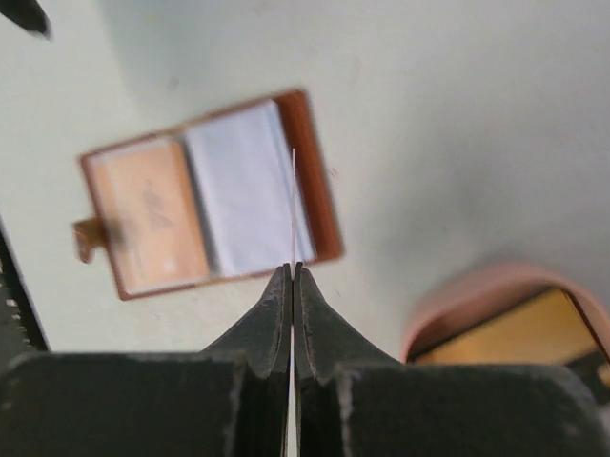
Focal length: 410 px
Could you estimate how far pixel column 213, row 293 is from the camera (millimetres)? 273mm
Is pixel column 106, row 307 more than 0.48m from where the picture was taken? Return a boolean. false
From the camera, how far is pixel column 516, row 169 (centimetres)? 22.5cm
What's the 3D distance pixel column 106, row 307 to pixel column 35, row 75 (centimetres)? 16.8cm
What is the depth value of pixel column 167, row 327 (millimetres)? 284mm
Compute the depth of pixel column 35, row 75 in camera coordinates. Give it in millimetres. 274mm
